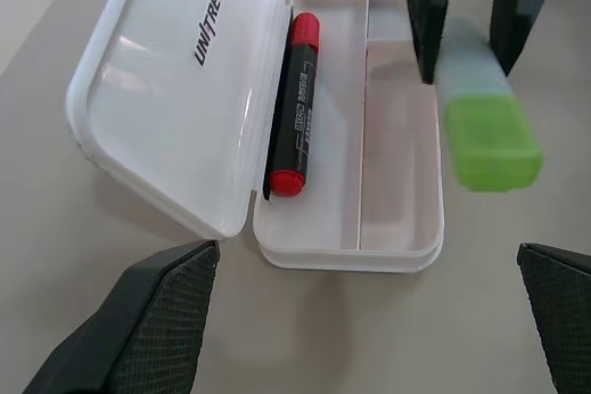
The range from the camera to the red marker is 24 cm.
